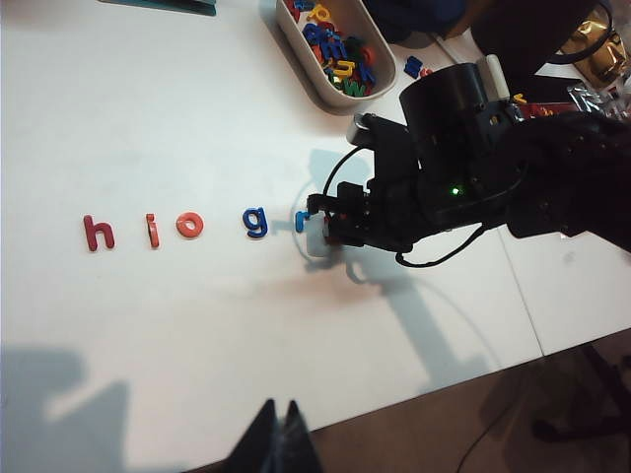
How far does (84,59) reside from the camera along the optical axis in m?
0.449

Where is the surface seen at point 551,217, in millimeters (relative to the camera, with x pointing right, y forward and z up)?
(133, 264, 12)

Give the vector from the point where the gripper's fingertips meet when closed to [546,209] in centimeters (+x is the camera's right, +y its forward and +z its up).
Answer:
(14.0, 16.9, 5.5)

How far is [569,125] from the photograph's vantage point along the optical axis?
0.838 ft

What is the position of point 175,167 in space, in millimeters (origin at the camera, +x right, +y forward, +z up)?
(-149, 451, 71)

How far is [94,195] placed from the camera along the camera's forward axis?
0.407 metres

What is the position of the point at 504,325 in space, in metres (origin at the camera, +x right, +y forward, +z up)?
(0.228, 0.568, -0.111)

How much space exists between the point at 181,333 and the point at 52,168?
186 mm

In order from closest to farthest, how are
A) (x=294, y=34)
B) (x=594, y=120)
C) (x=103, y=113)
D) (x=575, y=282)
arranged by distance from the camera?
1. (x=594, y=120)
2. (x=103, y=113)
3. (x=294, y=34)
4. (x=575, y=282)

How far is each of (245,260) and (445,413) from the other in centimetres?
110.7

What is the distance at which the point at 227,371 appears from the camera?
404 mm

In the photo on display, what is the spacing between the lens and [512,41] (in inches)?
28.91

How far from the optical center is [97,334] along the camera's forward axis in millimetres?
370

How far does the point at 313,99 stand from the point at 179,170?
0.663 feet

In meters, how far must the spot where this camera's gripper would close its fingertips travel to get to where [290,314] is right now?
0.356

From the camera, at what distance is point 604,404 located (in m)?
1.627

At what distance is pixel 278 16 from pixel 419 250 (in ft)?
1.097

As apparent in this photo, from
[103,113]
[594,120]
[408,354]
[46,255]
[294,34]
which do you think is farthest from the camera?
[294,34]

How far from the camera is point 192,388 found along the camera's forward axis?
15.21 inches

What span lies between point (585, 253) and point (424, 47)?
0.402 meters

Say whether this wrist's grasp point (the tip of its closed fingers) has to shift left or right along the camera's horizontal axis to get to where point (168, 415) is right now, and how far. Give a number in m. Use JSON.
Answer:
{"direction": "left", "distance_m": 0.119}

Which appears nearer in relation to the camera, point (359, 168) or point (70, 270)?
point (70, 270)

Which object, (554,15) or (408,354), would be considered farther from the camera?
(554,15)

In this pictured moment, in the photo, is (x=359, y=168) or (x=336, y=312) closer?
(x=336, y=312)

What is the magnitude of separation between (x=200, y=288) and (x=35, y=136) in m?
0.200

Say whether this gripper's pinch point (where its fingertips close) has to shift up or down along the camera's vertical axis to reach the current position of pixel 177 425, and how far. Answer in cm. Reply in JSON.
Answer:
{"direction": "down", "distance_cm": 11.7}

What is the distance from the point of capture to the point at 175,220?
431mm
